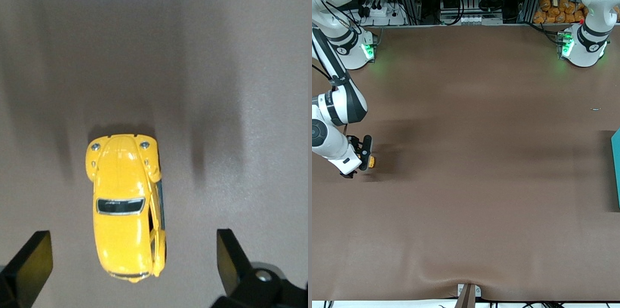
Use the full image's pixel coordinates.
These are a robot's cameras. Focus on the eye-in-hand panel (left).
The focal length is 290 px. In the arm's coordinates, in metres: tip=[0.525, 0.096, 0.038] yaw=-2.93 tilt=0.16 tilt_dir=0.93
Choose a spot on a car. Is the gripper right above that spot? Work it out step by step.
Car: pixel (128, 206)
Spot straight below the gripper: (135, 234)
Gap right in the image ≈ -0.004 m
Gap up in the image ≈ 0.016 m
Image right, in the arm's axes = (cos(yaw), sin(yaw)) = (cos(-2.93), sin(-2.93)) = (-0.978, -0.210)
Image up, in the arm's axes = (-sin(yaw), cos(yaw)) = (0.210, -0.978)
Move = gap right × image right + gap up × image up = -0.004 × (-0.978, -0.210) + 0.016 × (0.210, -0.978) = (0.007, -0.015) m
Target = tip + move = (0.525, 0.096) + (0.007, -0.015) = (0.532, 0.081) m
Distance to move = √(0.007² + (-0.015)²) = 0.017 m
Lined up (within 0.02 m)? 0.017 < 0.02, so yes
